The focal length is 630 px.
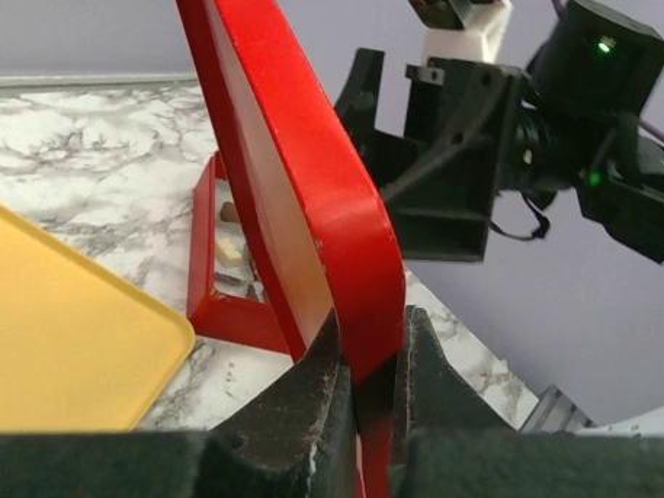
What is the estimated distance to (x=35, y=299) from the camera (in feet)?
1.985

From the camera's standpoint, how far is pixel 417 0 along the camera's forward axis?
0.360m

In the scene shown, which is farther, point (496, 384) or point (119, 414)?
point (496, 384)

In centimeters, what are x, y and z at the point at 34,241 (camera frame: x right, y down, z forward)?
(-28.5, -0.7, 65.0)

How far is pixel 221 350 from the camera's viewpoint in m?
0.668

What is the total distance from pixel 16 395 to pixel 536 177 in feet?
1.436

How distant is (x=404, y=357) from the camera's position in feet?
0.354

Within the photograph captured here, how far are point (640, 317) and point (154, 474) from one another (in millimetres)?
884

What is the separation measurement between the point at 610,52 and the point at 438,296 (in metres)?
0.655

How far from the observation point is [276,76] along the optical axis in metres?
0.116

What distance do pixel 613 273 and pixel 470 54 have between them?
1.853 ft

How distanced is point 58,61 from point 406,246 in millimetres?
713

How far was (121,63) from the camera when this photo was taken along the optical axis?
3.066ft

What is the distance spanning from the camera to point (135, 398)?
0.582 metres

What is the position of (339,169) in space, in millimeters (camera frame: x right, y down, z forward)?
(2, -13, 104)

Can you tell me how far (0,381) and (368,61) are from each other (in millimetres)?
389

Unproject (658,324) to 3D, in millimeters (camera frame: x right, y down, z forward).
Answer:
(437, 101, 792)

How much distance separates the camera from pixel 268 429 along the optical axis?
8.0cm

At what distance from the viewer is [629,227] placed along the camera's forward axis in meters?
0.384

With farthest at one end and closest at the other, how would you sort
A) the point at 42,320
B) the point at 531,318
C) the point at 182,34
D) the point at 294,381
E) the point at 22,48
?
the point at 182,34 > the point at 531,318 > the point at 22,48 > the point at 42,320 > the point at 294,381

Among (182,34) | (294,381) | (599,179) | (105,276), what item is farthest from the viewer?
(182,34)

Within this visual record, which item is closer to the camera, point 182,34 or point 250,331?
point 250,331

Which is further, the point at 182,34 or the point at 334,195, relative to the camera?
the point at 182,34
